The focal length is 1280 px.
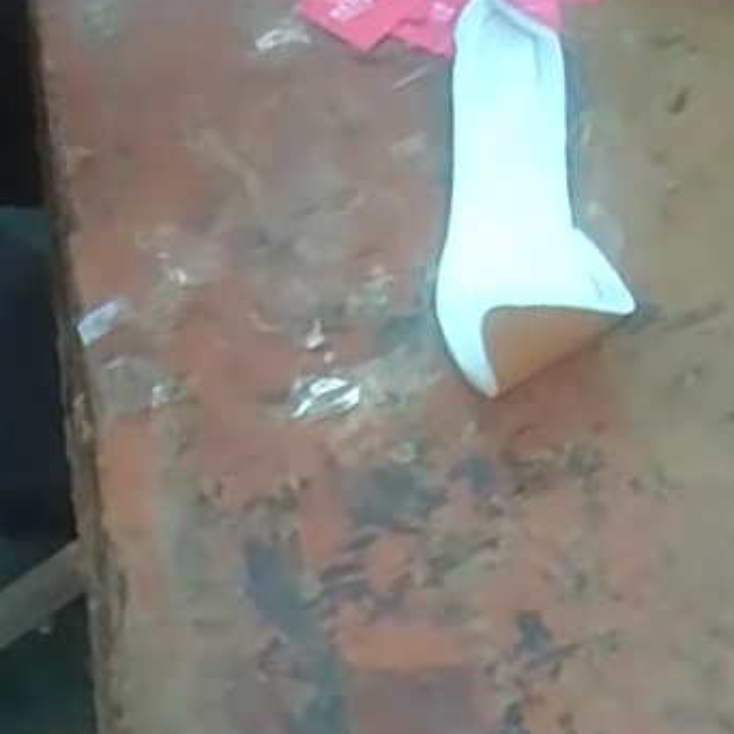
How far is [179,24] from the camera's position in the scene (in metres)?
0.689

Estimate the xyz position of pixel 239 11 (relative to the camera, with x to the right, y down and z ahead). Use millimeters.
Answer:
(-68, -191, 690)

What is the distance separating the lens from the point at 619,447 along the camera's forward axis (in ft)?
1.672

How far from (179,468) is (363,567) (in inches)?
3.39

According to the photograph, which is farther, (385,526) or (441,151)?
(441,151)

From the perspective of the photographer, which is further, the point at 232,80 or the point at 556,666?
the point at 232,80

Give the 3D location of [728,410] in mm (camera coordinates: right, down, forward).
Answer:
(148, 18, 515)

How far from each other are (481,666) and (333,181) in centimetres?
25.2

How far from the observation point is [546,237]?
57.1cm

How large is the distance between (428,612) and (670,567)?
0.092 meters

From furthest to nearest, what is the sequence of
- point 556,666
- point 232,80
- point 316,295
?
point 232,80 → point 316,295 → point 556,666

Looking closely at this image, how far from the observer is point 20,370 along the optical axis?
68.4cm

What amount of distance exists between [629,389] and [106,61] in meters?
0.332

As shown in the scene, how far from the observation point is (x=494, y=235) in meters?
0.574

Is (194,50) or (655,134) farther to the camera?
(194,50)

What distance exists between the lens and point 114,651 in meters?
0.483

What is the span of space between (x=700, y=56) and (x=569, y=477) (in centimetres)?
26.5

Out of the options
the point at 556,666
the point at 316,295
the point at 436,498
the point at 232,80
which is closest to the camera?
the point at 556,666

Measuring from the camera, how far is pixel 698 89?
2.071 feet

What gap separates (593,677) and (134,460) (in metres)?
0.199

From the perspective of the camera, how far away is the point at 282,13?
683mm

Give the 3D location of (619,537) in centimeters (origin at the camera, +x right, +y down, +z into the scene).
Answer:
(9.6, 6.5, 48.4)

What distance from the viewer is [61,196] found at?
2.026 feet
